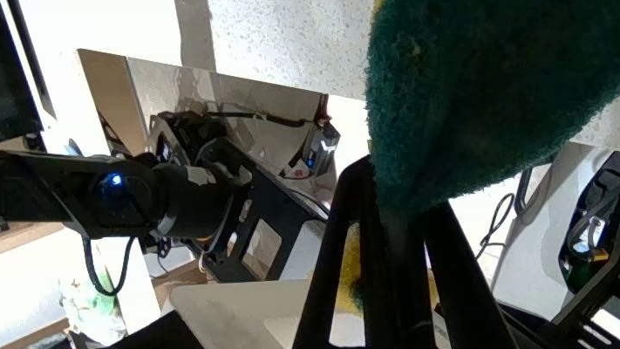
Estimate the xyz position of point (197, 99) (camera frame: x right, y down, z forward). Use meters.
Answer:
(-0.566, -0.373, 2.868)

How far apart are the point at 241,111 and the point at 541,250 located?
167.9cm

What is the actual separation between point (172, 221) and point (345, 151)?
4.441 feet

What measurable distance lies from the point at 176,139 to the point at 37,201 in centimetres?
201.5

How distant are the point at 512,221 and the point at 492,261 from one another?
120 mm

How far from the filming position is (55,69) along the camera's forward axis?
4.233 ft

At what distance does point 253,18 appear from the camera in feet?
1.648

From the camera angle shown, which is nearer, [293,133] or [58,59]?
[58,59]

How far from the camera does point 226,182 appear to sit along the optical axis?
0.664 m

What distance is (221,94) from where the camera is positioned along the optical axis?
8.740ft

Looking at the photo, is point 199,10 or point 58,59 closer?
point 199,10

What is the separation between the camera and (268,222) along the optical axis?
0.645 meters

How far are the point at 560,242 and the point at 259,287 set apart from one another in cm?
83.9

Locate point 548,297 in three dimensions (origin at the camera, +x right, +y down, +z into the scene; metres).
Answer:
(0.484, 0.249, 1.105)

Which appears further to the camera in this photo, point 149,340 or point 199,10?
point 199,10

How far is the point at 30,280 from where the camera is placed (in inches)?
129.52

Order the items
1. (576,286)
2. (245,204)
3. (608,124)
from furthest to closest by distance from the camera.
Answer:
(576,286)
(245,204)
(608,124)

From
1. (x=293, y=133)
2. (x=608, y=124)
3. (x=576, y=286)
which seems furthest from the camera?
(x=293, y=133)

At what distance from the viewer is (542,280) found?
1.102 metres

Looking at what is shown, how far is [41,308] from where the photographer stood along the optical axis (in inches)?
129.49

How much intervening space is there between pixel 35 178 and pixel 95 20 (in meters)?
0.463

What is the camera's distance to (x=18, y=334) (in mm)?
3199

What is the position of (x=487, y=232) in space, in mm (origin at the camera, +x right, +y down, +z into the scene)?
(378, 124, 1170)
